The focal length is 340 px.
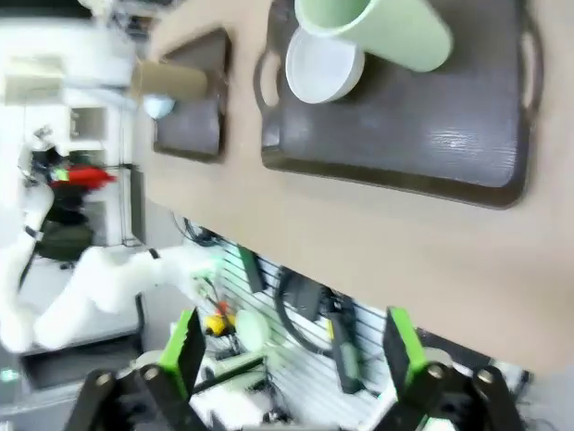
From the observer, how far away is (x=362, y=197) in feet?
1.393

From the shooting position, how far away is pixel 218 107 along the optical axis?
64.4cm

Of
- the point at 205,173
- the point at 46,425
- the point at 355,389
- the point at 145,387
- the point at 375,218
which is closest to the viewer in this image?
the point at 145,387

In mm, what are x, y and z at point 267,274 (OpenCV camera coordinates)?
(-51, 151, 847)

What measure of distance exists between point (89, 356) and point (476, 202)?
19.801 ft

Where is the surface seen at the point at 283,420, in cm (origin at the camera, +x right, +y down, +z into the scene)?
(-0.9, 57.5, 82.2)

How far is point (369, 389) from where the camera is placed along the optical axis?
60.1 centimetres

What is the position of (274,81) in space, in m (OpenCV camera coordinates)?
(-0.020, -0.223, 0.526)

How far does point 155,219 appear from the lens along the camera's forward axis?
356.8 centimetres

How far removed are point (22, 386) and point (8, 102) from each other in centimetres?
374.7

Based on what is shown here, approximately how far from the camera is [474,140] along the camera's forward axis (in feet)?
0.993

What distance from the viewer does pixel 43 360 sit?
405.3 centimetres

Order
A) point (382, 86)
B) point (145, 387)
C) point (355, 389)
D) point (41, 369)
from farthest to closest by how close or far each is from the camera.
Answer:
point (41, 369) > point (355, 389) > point (382, 86) > point (145, 387)

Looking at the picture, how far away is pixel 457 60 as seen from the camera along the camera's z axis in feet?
0.984

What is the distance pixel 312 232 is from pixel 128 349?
5.802m

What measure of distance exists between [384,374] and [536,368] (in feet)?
1.198

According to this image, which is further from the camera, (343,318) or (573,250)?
(343,318)

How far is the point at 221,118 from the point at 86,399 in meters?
0.619

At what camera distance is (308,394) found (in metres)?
0.765

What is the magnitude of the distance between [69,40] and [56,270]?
2.894m

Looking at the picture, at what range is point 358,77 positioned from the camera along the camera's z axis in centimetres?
36.2

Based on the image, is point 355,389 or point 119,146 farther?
point 119,146

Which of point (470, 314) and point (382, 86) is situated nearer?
point (470, 314)
